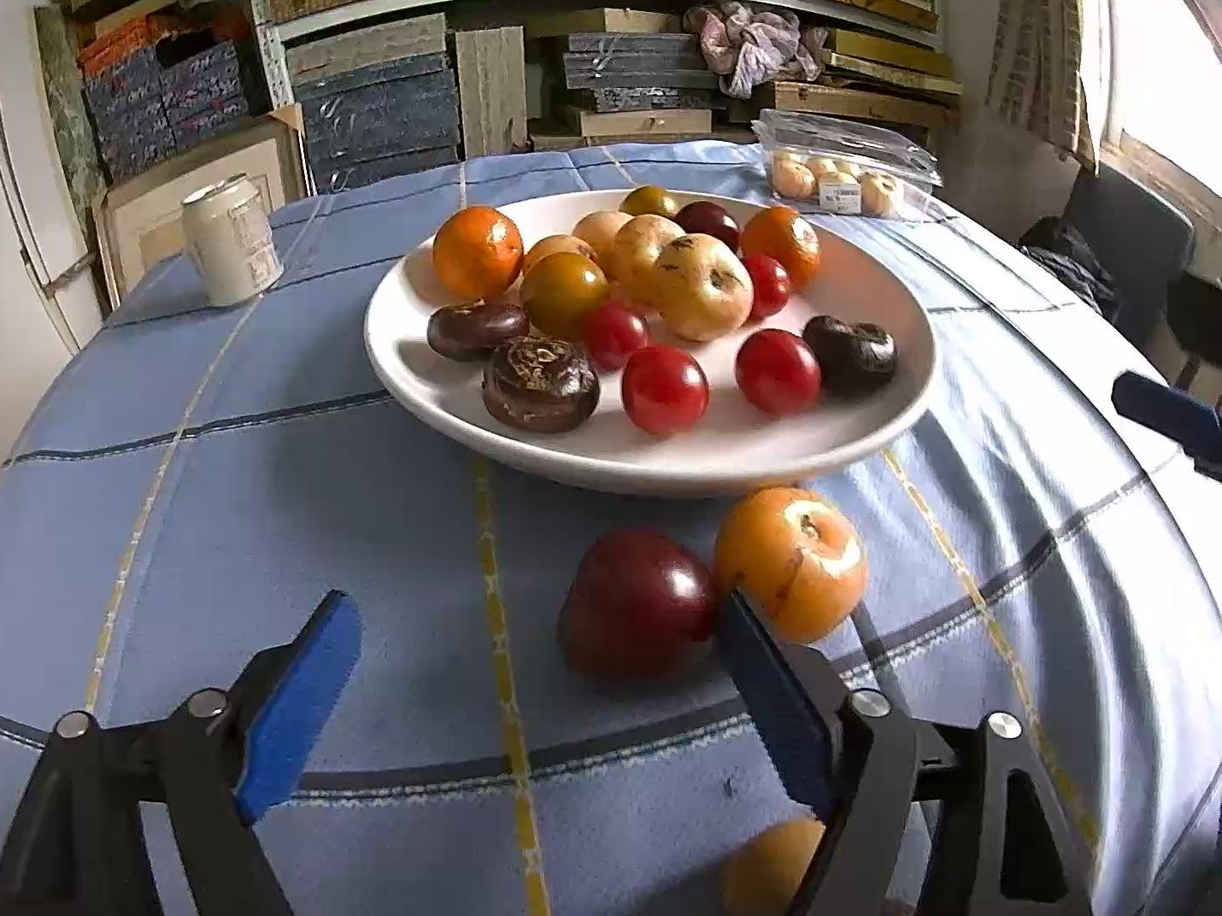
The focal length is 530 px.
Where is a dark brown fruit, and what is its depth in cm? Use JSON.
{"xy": [540, 384], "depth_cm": 17.3}
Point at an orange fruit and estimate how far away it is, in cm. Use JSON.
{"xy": [478, 249], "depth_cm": 23.6}
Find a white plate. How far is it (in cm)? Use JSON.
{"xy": [735, 449], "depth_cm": 17.2}
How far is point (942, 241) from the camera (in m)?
0.33
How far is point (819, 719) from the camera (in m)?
0.07
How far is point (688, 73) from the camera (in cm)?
102.1
